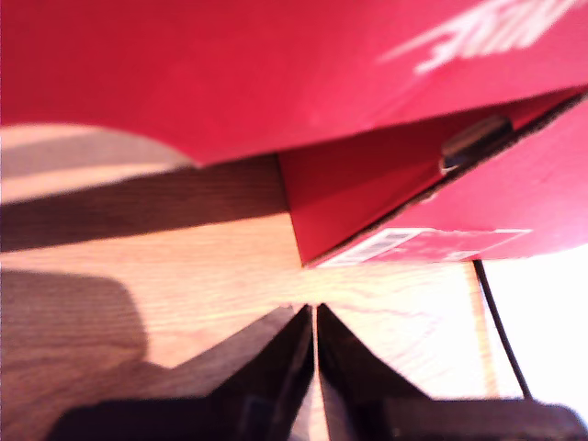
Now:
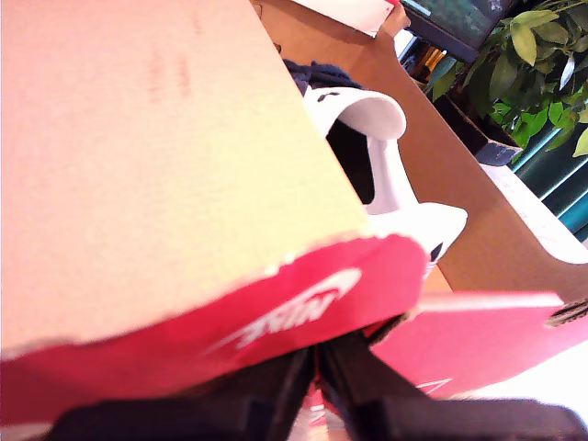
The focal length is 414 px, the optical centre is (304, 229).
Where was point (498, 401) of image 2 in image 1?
on the gripper
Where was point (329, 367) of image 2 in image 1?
on the gripper
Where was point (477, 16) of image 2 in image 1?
out of view
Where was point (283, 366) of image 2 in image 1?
on the gripper
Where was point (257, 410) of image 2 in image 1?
on the gripper
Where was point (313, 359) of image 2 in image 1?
on the gripper
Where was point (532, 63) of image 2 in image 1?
out of view
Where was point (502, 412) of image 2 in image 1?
on the gripper
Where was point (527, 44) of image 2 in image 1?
out of view
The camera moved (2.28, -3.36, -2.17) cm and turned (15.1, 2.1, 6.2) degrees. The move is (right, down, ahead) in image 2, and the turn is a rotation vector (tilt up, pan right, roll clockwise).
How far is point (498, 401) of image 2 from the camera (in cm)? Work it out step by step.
Match in image 1: it moves with the camera, so can't triangulate
Depth ≈ 5.7 cm
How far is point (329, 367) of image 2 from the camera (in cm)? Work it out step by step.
Match in image 1: it moves with the camera, so can't triangulate
Depth ≈ 9.9 cm
